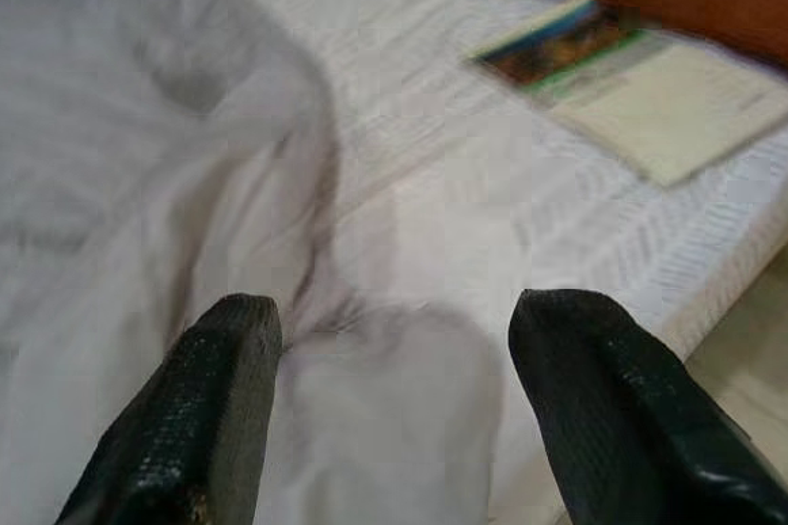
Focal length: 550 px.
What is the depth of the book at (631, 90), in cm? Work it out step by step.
Real size ≈ 27.0 cm
Edges: (507, 35), (746, 142)
Apparent size = √((746 − 507)² + (142 − 35)²) = 262 px
Distance from the camera = focal length × real size / apparent size = 550 × 27.0 / 262 = 56.7 cm
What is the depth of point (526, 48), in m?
0.610
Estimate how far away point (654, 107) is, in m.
0.527
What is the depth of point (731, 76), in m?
0.548
